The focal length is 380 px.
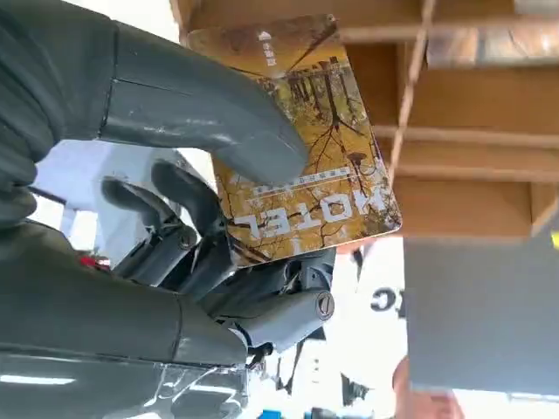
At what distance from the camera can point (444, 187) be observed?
0.276m

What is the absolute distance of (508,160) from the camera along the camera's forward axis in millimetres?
213

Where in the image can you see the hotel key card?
[307, 144]

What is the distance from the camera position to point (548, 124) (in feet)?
0.625

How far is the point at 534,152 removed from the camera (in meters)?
0.213
